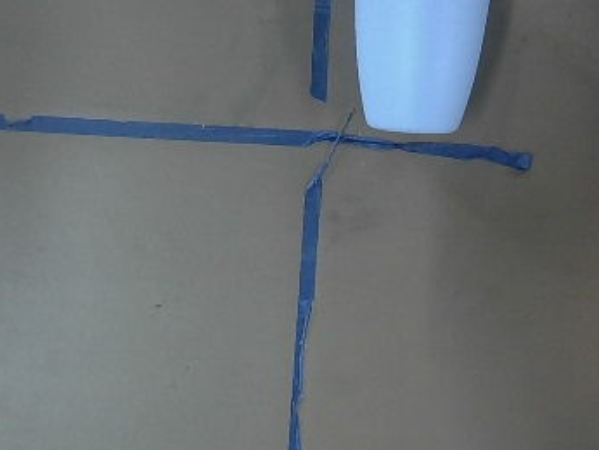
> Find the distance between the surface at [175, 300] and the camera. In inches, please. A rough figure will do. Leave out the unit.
20
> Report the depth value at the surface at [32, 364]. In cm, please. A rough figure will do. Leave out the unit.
51
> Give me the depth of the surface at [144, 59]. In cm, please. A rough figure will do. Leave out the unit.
49
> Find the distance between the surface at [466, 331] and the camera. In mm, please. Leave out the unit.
514
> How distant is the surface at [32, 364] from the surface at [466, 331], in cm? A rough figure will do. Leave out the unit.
28
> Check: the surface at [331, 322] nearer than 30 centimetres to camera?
no
